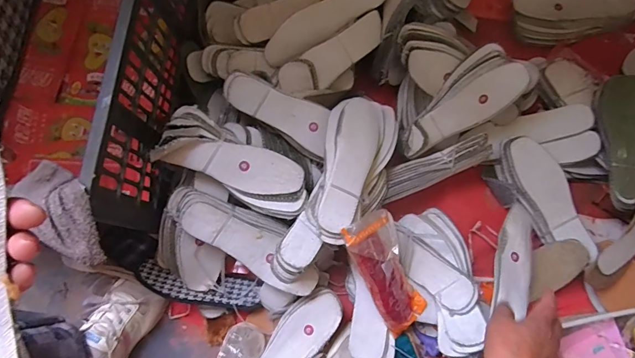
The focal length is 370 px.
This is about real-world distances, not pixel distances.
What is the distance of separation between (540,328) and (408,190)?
287 millimetres

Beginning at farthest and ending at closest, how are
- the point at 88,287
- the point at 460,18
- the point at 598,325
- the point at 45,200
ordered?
the point at 460,18, the point at 88,287, the point at 598,325, the point at 45,200

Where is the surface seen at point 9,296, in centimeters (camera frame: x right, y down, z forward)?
(-16.1, 6.1, 19.6)

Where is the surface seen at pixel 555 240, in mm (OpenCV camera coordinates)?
(397, 102, 610)

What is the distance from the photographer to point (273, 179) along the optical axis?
1.838 ft

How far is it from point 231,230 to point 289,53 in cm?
31.7

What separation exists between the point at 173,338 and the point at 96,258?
29.5 cm

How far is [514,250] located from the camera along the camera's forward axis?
1.874ft

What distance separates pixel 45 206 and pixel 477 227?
24.55 inches

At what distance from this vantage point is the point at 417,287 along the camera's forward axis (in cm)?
59.6

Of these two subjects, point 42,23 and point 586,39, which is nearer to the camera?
point 42,23

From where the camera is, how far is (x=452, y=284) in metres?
0.563

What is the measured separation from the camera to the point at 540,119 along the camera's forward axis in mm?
666

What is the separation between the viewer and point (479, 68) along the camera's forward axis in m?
0.613

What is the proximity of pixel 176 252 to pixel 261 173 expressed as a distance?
18.6 centimetres

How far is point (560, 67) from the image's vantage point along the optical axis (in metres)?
0.689

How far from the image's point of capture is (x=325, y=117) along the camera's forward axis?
605 millimetres

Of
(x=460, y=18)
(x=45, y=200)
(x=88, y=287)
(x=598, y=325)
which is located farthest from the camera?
(x=460, y=18)

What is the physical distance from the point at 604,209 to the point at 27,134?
40.54 inches

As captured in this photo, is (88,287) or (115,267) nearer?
(115,267)

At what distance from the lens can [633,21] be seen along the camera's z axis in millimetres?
741

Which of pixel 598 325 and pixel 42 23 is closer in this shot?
pixel 598 325

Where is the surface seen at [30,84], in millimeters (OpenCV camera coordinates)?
(-492, -162, 649)
